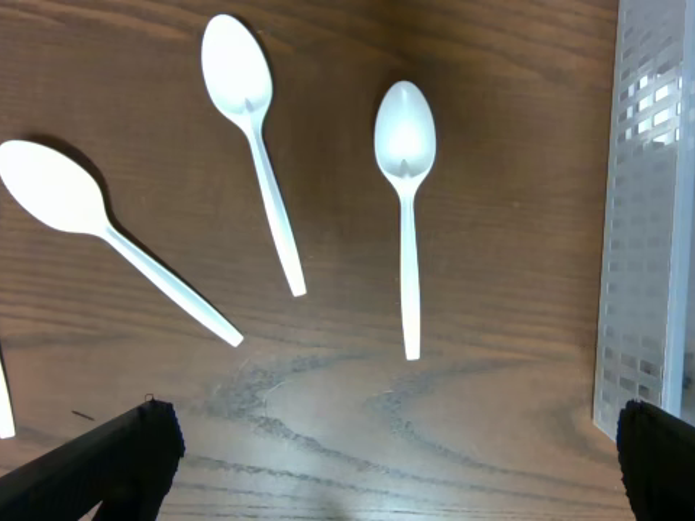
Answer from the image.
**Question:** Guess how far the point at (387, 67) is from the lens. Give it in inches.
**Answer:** 11.6 in

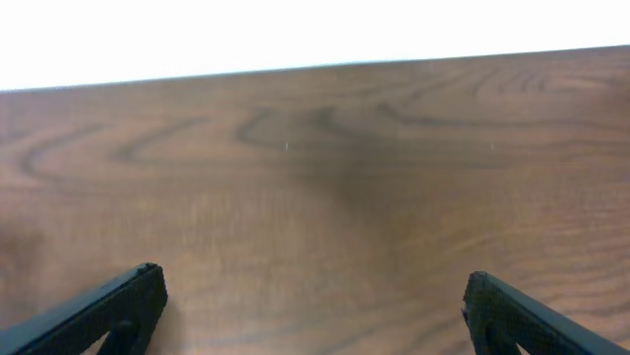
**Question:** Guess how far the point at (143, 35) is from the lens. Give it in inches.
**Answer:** 12.9 in

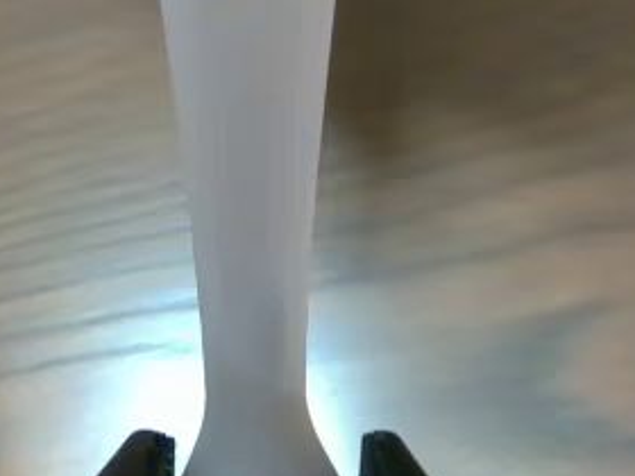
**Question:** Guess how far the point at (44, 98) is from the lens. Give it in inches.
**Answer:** 6.9 in

